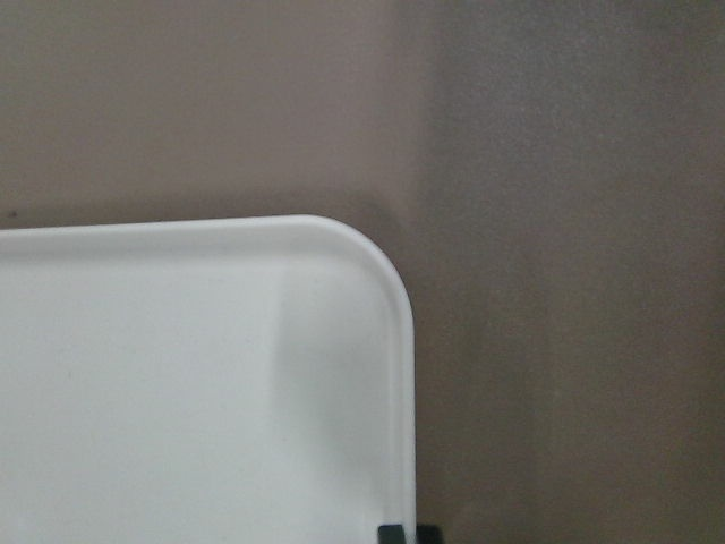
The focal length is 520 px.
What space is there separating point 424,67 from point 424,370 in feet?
0.334

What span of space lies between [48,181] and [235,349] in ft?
0.357

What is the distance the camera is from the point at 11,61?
0.220 meters

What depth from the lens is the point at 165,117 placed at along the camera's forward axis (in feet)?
0.658

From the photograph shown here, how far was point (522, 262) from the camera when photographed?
0.167 metres

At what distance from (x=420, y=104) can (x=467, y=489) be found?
12.7 cm

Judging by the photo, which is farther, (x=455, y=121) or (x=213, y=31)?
(x=213, y=31)

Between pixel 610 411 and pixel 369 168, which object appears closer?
pixel 610 411

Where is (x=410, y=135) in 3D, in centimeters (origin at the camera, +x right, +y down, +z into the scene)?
(1.6, -4.6, 17.8)

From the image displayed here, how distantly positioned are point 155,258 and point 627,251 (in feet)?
0.521

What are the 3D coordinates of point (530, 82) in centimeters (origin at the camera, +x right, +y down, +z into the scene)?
(5.4, -6.1, 16.9)

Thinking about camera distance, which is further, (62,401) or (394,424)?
(62,401)

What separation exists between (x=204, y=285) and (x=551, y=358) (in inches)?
4.71

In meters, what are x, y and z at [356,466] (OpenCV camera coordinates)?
(-0.003, 0.065, 0.173)

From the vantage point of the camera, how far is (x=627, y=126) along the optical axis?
6.36 inches

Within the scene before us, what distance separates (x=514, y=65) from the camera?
6.71 inches

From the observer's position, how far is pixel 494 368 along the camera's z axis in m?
0.168

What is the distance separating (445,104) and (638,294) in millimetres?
86

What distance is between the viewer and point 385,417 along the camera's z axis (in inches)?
6.77

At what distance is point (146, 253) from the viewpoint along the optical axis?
19.0 centimetres

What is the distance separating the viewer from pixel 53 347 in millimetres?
196
